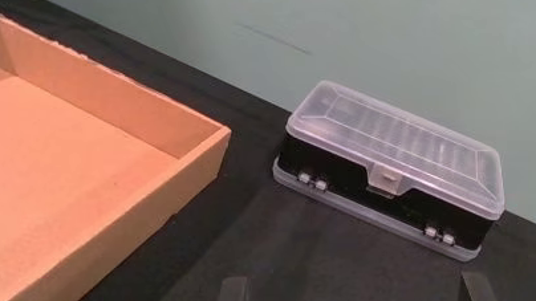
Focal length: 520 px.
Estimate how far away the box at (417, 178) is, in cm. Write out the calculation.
Physical size ≈ 15.1 cm
Endpoints: (288, 124), (501, 214)
Apparent size = √((501 - 288)² + (214 - 124)²) = 231 px
Depth = focal length × physical size / apparent size = 520 × 15.1 / 231 = 34.0 cm
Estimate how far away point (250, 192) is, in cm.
35.0
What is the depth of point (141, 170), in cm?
33.3
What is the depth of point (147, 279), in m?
0.264
